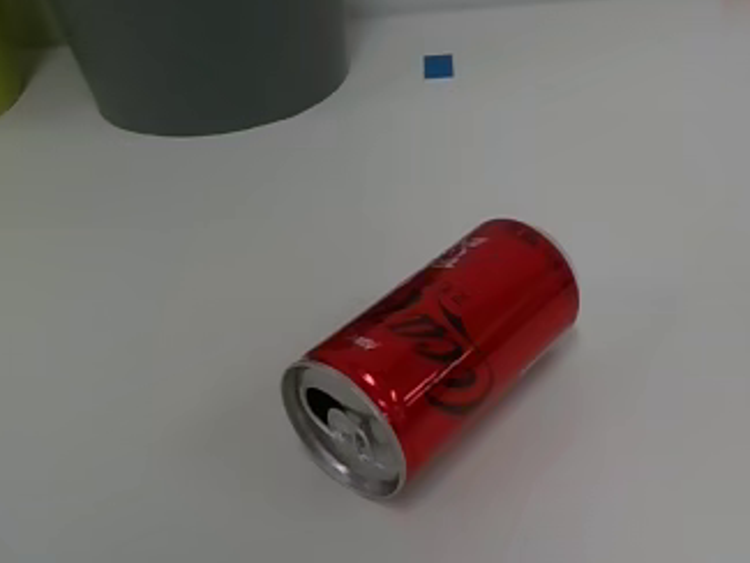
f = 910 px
- What's the can located at 432,354's width? Answer in m.
= 0.050
- Report the longest visible dimension of the can located at 432,354. Answer in m.
= 0.113
- How far back from the lens is the can located at 432,354? Answer in m.
= 0.284
